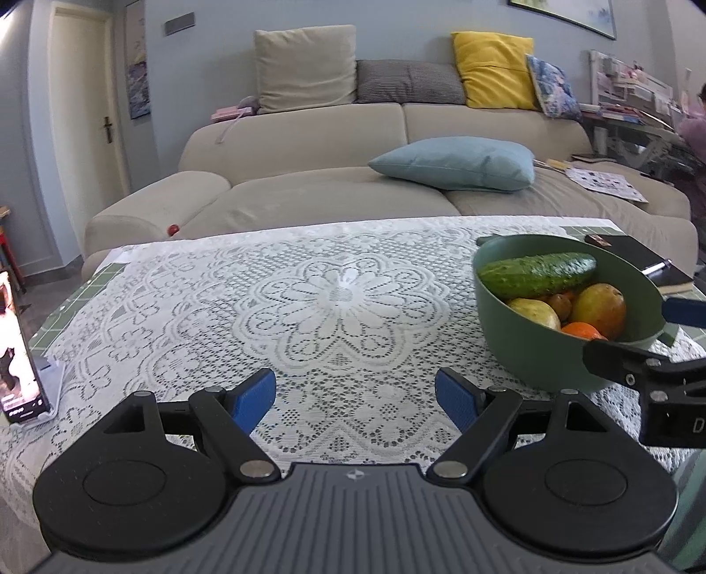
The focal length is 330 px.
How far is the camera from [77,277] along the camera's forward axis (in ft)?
5.403

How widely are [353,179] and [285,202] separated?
0.253 metres

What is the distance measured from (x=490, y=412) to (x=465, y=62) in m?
1.626

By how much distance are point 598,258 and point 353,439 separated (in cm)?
31.9

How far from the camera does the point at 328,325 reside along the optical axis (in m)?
0.353

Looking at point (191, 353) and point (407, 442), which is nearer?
point (407, 442)

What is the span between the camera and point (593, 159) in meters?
1.132

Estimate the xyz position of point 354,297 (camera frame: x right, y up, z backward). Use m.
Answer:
(0.000, -0.003, -0.399)

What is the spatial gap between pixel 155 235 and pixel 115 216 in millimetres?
160

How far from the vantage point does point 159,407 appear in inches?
3.31

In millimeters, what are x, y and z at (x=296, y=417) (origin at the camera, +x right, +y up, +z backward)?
(-46, -98, -249)

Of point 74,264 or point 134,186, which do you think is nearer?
point 74,264

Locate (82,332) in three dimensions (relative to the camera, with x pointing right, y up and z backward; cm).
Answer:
(-40.4, -5.6, -36.2)

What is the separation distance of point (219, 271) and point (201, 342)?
0.186 m

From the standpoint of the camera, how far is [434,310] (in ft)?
1.193

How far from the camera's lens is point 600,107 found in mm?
1091

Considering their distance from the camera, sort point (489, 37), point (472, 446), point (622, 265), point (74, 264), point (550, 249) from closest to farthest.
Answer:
point (472, 446) < point (622, 265) < point (550, 249) < point (489, 37) < point (74, 264)

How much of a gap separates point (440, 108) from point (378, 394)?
4.443ft

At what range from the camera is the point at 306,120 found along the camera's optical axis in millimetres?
1224

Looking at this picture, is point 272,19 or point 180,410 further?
point 272,19

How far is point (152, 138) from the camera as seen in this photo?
217.8cm

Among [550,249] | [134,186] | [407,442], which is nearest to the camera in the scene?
[407,442]

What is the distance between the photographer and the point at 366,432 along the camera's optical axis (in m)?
0.233
